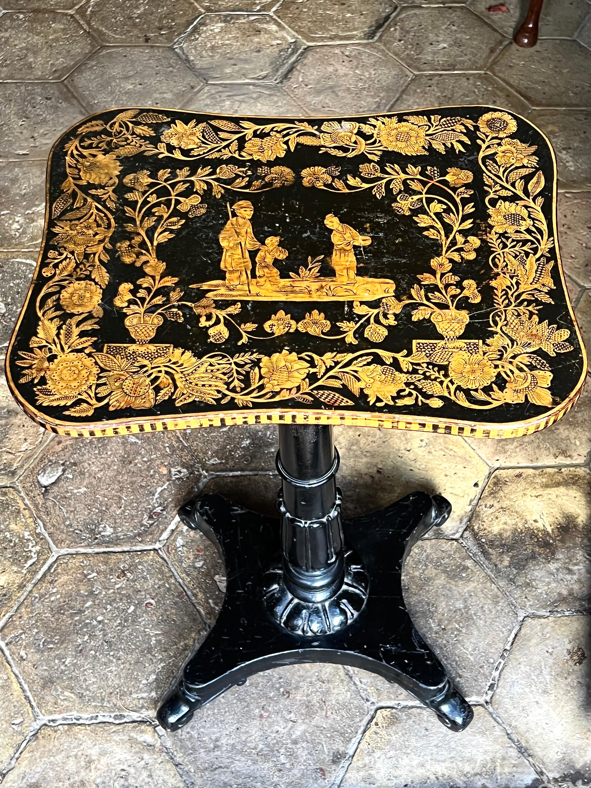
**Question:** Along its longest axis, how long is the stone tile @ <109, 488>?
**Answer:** It's about 0.28 m long.

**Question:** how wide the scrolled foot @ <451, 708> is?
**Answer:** I'd put it at 0.05 m.

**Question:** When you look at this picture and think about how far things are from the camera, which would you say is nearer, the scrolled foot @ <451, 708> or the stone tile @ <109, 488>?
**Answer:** The scrolled foot is closest.

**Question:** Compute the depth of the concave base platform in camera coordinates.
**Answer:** Approximately 1.57 m.

